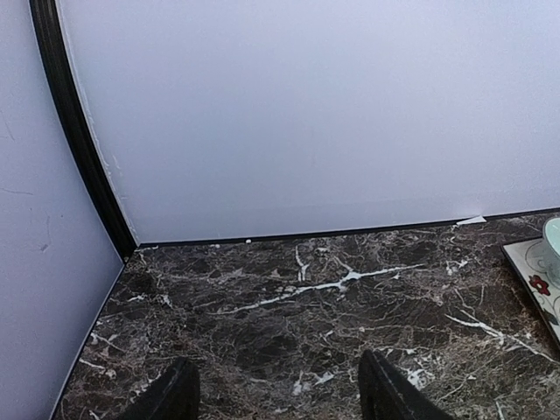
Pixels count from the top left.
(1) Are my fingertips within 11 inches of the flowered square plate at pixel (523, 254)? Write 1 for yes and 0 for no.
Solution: 0
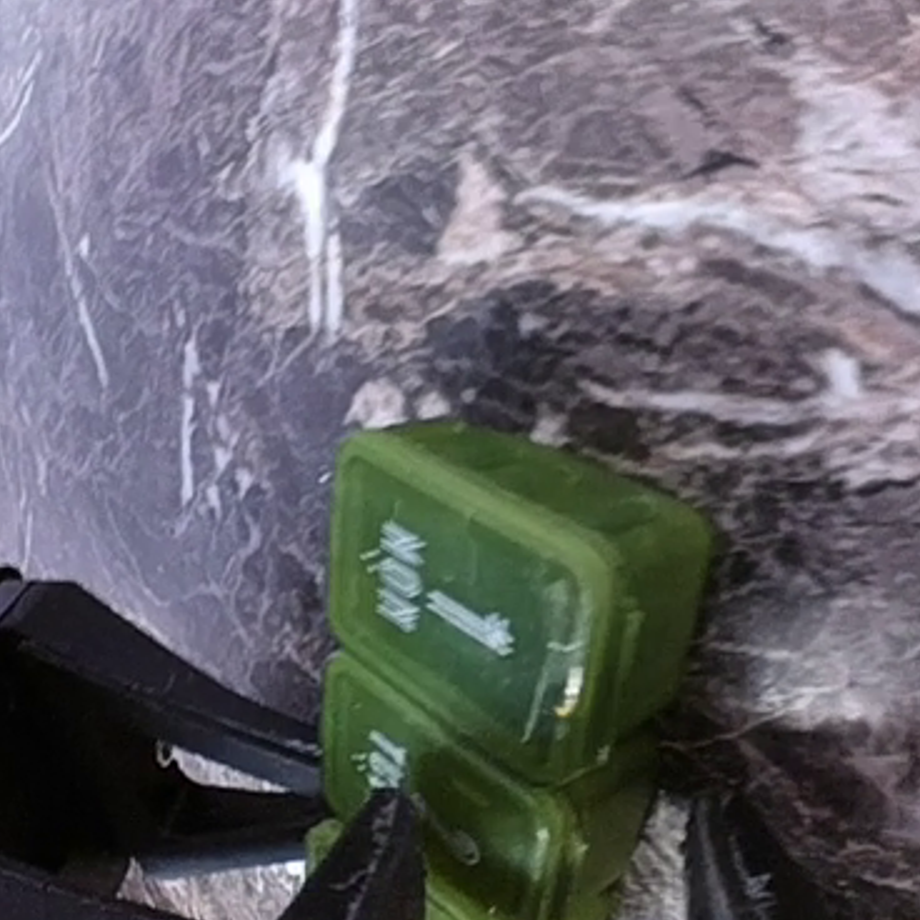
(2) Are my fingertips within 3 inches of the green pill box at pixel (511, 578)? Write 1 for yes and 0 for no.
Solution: 1
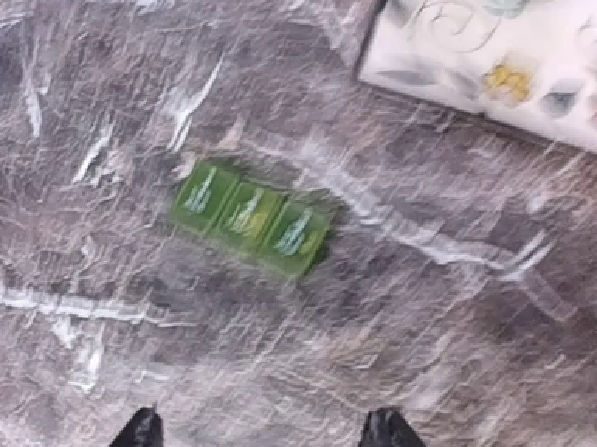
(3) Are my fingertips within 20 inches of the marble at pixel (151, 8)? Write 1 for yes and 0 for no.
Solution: 1
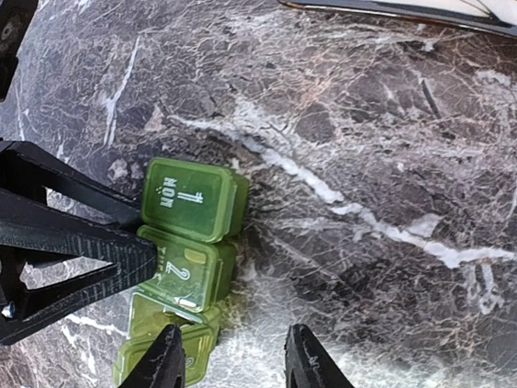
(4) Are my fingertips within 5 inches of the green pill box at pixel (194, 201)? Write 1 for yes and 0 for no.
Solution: 1
